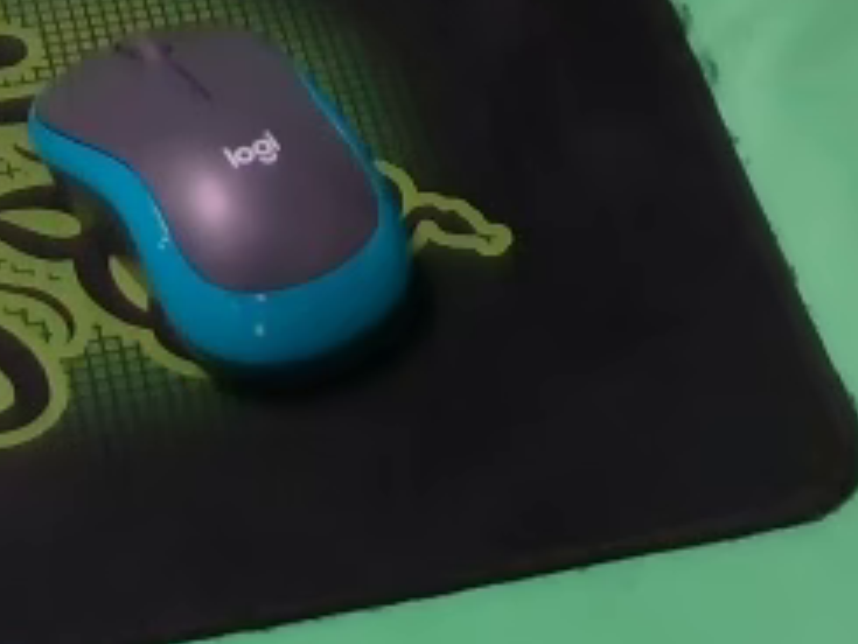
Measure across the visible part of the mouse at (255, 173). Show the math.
Real size ≈ 5.1 cm
Edges: (141, 262), (337, 110)
Size in pixels = √((337 − 141)² + (262 − 110)²) = 248 px
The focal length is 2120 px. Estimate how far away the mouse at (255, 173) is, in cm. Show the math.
Distance = focal length × real size ÷ size in pixels = 2120 × 5.1 ÷ 248 = 43.6 cm
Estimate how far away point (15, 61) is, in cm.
48.3
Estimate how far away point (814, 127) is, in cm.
47.6
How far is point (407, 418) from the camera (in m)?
0.432
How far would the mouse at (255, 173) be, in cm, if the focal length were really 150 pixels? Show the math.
Distance = focal length × real size ÷ size in pixels = 150 × 5.1 ÷ 248 = 3.1 cm
